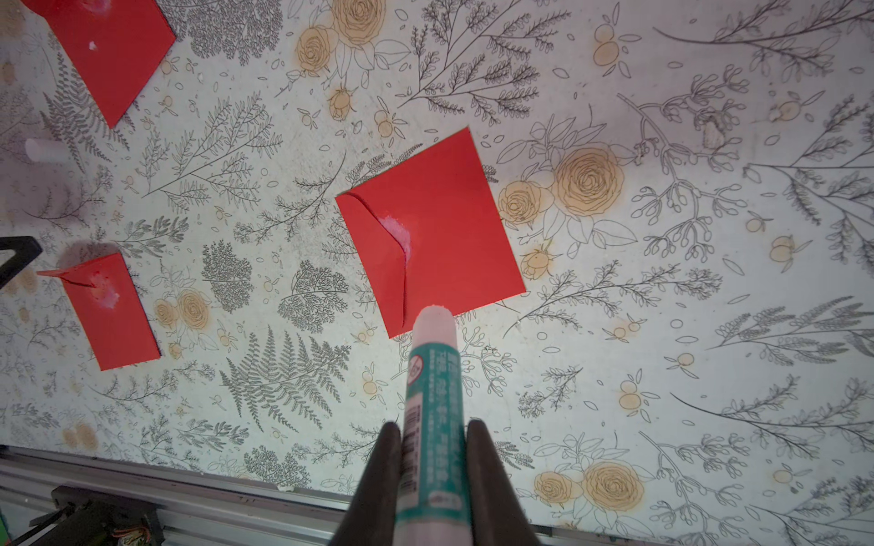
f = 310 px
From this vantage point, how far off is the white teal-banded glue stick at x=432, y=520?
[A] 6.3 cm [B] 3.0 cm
A
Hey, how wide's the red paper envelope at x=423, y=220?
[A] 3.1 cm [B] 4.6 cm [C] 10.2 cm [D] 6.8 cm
C
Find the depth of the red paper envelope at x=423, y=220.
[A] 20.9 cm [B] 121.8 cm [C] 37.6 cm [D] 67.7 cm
A
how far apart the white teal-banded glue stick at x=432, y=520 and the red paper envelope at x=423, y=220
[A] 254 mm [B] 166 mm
B
